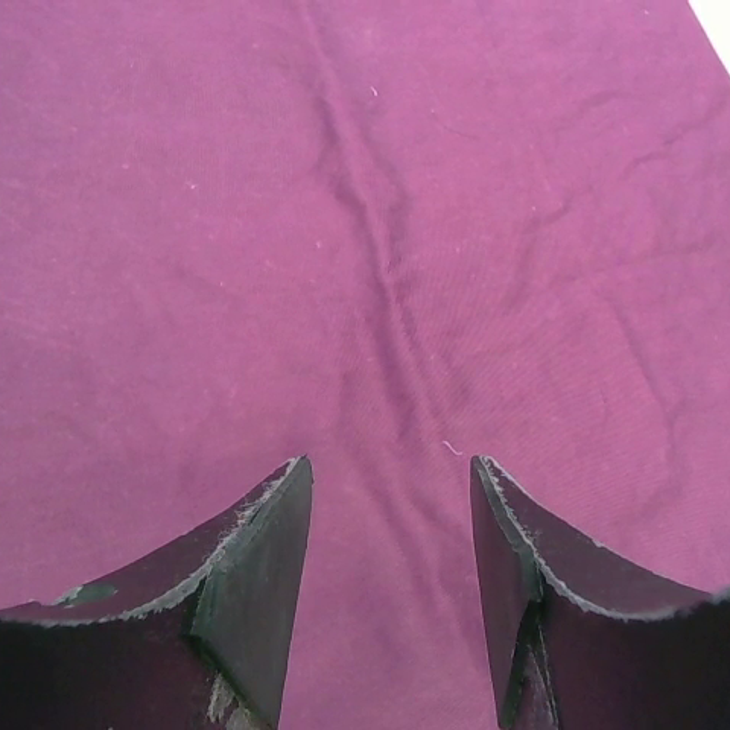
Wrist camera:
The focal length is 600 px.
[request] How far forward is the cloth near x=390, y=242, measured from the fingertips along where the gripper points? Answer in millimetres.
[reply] 162
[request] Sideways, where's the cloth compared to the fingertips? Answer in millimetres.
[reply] 8 to the left
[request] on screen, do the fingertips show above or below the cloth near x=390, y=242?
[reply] below
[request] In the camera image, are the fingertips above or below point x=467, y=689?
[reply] above
